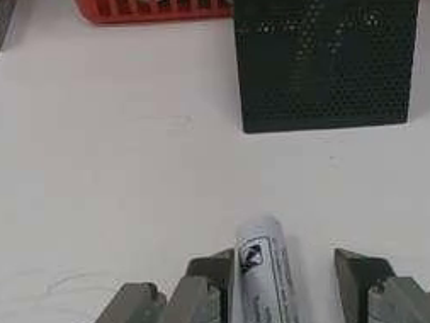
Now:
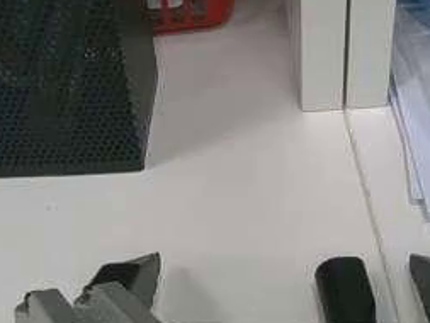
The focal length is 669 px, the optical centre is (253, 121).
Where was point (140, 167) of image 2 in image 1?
[404, 120]
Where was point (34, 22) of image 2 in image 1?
out of view
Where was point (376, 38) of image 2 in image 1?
out of view
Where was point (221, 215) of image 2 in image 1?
out of view
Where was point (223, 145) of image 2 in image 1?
out of view
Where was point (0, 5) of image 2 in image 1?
out of view
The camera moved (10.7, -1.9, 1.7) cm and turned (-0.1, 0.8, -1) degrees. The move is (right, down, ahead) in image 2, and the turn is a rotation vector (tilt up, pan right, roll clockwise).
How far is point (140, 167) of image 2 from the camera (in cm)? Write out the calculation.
Same point in image 1: (404, 120)
Lens distortion: small
Corrected for the turn = (404, 120) rotated by (0.1, -0.8, 1) degrees = (394, 121)
Disparity in x = 394 - 140 = 254 px
Pixels from centre = 394 - 253 = 141 px
Depth = (focal length · move right - pixels from centre · move ahead) / disparity = (669 · 10.7 - 141 · 1.7) / 254 = (7158.3 - 239.7) / 254 = 6918.6 / 254 = 27.2 cm
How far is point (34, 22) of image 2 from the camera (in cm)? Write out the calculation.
Same point in image 1: out of view, so can't triangulate
Depth by eye ≈ 23.0 cm
